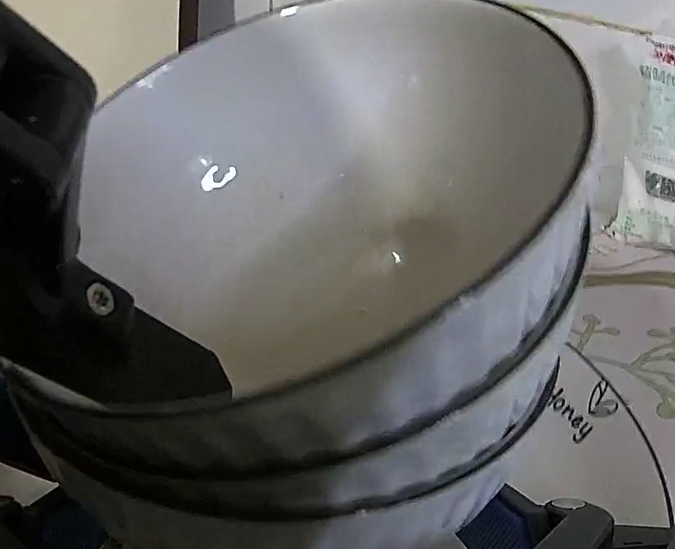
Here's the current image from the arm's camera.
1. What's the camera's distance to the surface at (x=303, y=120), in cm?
14.2
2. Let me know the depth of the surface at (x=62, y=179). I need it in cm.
6.3
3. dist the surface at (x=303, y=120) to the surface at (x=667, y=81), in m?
0.292
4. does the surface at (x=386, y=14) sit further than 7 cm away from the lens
Yes
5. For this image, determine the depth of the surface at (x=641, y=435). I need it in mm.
153
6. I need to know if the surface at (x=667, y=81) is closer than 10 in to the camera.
No
